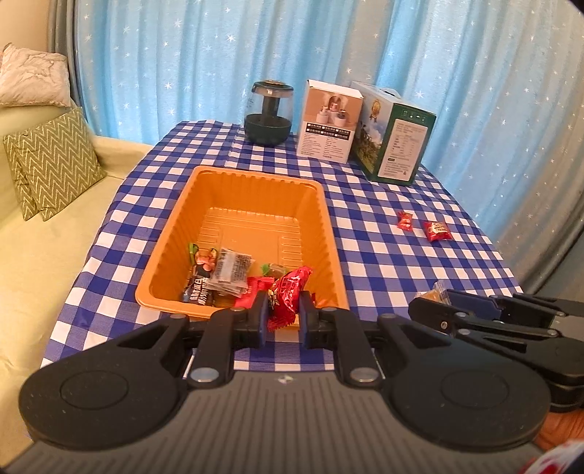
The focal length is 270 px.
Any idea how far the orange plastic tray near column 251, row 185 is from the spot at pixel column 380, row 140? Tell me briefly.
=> 32.7 cm or so.
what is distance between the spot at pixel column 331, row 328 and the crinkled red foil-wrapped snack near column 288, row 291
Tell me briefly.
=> Around 5.6 cm, point to point.
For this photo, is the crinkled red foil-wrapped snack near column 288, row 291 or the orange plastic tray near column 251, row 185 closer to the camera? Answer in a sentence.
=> The crinkled red foil-wrapped snack is the nearer one.
